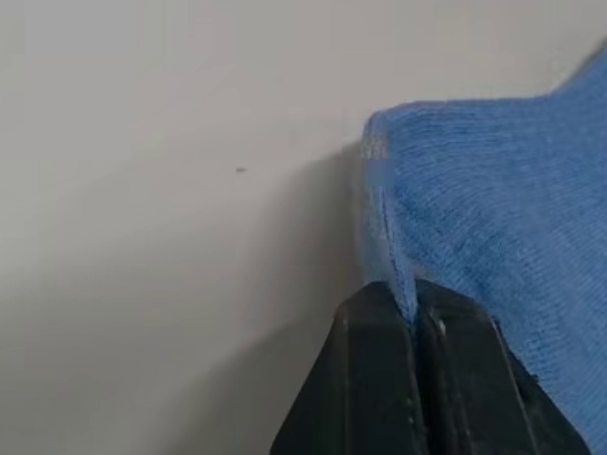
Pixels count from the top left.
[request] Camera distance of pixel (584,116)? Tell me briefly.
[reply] Seen from the camera, pixel (584,116) lies at a depth of 6.7 inches.
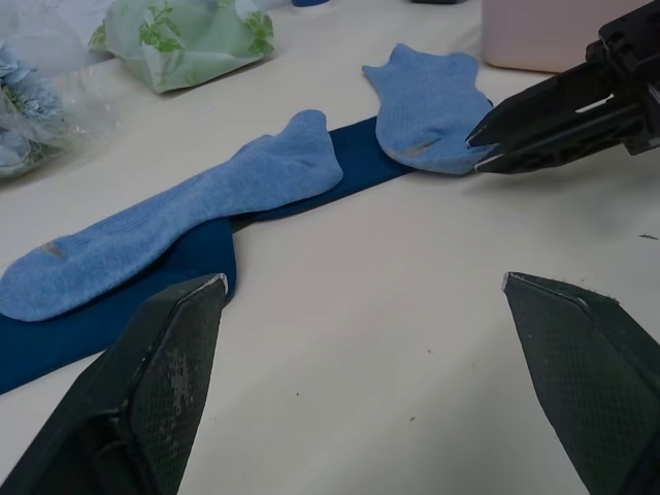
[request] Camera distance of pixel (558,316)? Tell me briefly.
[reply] Seen from the camera, pixel (558,316) lies at a depth of 3.1 inches.
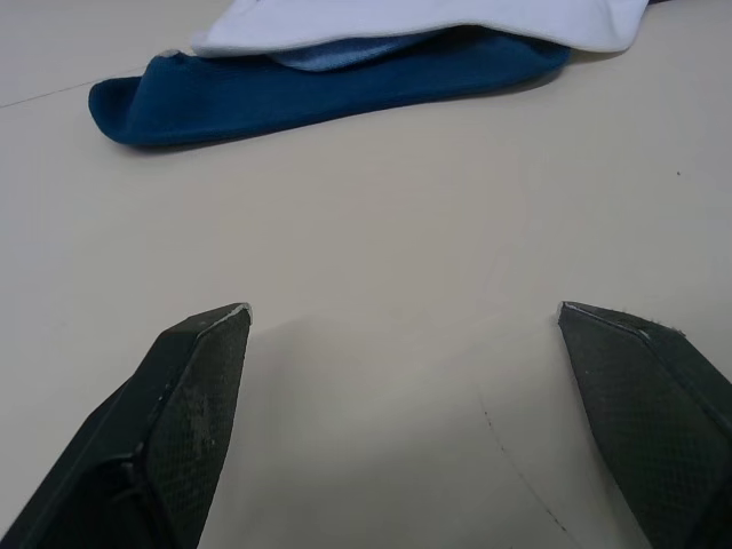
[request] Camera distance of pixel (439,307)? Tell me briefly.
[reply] Seen from the camera, pixel (439,307) lies at a depth of 4.4 inches.
